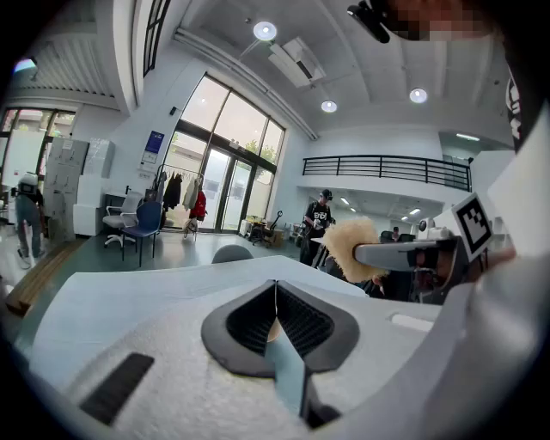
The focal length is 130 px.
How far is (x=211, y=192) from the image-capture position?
342.4 cm

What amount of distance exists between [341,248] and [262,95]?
5.455 metres

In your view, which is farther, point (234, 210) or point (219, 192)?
point (234, 210)

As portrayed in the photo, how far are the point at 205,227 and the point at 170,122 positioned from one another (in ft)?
9.242

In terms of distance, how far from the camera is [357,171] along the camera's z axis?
13.748ft

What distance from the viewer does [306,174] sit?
562.6cm

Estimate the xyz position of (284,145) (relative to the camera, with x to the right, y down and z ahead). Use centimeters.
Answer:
(35.9, -286.9, 489.1)

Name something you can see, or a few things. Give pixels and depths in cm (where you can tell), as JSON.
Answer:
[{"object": "scrubber", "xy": [351, 249], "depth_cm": 15.9}, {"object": "person", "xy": [319, 223]}]

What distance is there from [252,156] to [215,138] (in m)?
1.341

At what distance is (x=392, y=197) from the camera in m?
3.515

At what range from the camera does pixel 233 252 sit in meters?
0.728

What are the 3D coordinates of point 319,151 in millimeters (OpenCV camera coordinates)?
(1970, -2886, 5295)

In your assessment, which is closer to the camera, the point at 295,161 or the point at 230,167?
the point at 230,167

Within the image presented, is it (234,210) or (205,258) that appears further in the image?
(234,210)

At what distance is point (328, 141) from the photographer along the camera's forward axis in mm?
5033

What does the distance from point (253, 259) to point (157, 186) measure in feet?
9.379

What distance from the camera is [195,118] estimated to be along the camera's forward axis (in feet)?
8.516

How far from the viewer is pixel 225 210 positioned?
3.803 m
